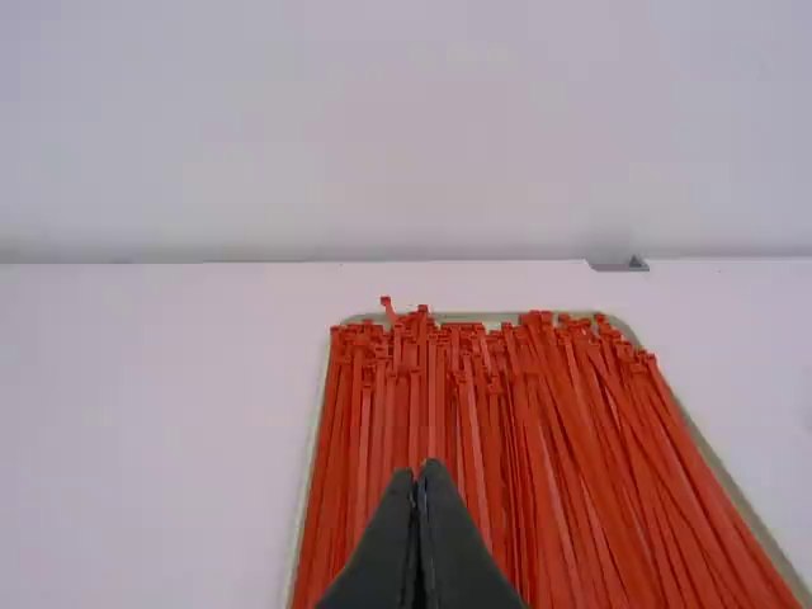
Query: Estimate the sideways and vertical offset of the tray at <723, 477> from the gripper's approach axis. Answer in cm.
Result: right: 19.4 and down: 16.0
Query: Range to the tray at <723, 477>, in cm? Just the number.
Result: 31.1
